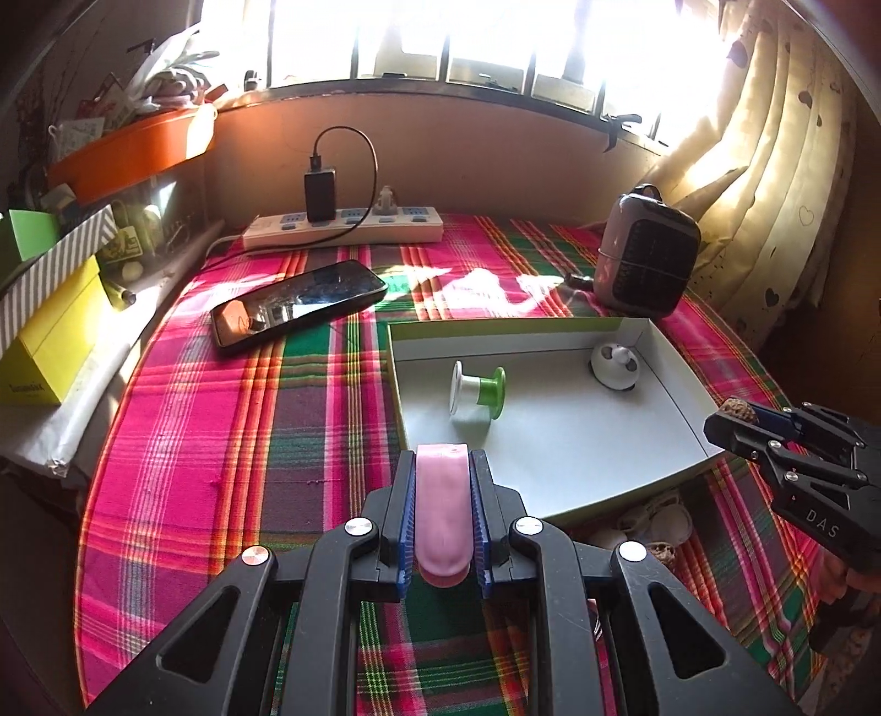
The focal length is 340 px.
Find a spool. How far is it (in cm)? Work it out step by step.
Pixel: (466, 389)
Endpoints: (451, 387), (504, 392)
Apparent span = √((504 − 451)² + (392 − 387)²) = 53 px
Physical span ≈ 3.2 cm
Depth = focal length × physical span / apparent span = 340 × 3.2 / 53 = 20.5 cm
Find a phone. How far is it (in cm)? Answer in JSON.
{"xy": [316, 297], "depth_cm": 28.0}
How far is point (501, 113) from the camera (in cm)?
41.3
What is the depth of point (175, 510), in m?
0.144
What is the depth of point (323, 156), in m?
0.429
